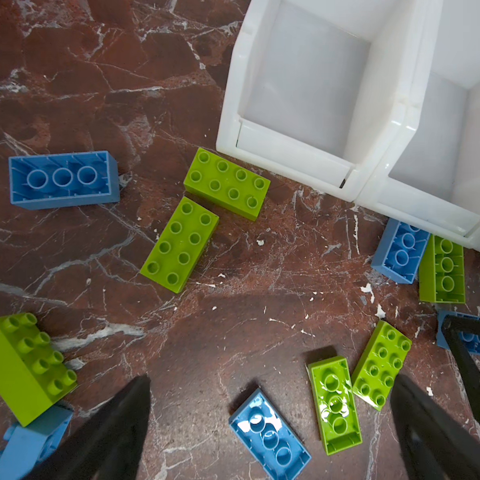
**Question:** Sideways bump of the lime lego located at column 333, row 403 with the gripper: trailing edge is left or right, camera view?
1: left 2: right
**Answer:** 1: left

**Question:** If a tool sits on the left side of the lime lego located at column 333, row 403 in the camera's view and pushes it sideways, will the lime lego located at column 333, row 403 move away from the gripper?
1: yes 2: no
**Answer:** 1: yes

